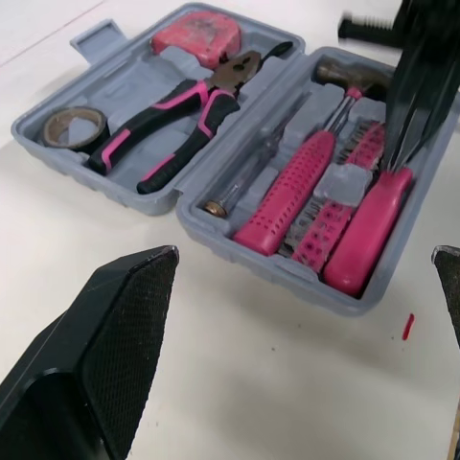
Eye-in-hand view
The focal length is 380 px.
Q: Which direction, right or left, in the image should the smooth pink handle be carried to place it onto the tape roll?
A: Left
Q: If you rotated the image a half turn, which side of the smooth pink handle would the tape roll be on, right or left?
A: Right
